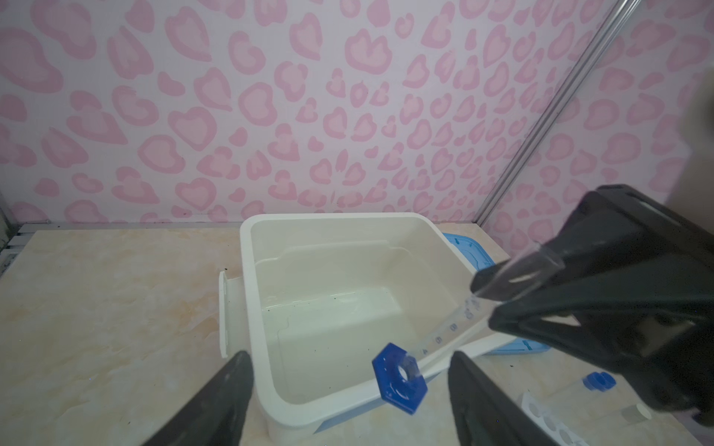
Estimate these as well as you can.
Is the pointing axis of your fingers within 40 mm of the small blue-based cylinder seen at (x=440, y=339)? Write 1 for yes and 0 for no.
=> 0
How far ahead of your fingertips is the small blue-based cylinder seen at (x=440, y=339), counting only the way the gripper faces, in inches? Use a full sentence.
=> The approach-axis offset between the TCP and the small blue-based cylinder seen at (x=440, y=339) is 1.6 in.
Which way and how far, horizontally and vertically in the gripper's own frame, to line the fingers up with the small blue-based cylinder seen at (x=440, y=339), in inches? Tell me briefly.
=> You'd move 2.2 in to the right and 1.4 in down.
